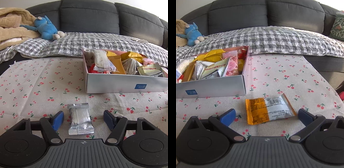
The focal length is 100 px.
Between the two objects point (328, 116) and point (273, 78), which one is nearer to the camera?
point (328, 116)

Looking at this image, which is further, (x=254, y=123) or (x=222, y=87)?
(x=222, y=87)

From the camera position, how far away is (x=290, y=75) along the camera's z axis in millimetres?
231

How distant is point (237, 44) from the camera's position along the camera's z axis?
34.7 centimetres

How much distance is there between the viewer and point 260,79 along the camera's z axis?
225mm

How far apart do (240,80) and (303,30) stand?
32.96 inches

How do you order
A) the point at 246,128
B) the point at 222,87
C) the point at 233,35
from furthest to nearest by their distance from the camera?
the point at 233,35, the point at 222,87, the point at 246,128

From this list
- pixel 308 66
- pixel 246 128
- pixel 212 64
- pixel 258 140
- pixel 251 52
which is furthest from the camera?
pixel 251 52

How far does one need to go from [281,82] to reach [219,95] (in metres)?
0.135

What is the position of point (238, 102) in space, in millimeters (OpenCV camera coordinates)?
(-38, 34, 170)

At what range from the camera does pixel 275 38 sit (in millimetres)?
345

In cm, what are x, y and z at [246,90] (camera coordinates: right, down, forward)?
(-2.7, 1.3, 18.4)

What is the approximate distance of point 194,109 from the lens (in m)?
0.157

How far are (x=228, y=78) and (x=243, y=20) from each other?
0.765 metres

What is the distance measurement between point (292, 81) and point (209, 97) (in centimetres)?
18.5

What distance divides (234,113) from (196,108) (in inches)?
3.85

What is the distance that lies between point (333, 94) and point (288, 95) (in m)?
0.110

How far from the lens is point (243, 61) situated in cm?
25.2

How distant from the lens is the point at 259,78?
9.11 inches

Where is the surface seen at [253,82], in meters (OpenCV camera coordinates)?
(-0.014, -0.002, 0.215)

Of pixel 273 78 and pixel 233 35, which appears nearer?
pixel 273 78

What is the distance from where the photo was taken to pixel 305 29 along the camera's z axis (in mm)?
699

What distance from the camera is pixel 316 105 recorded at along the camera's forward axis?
15.1 cm
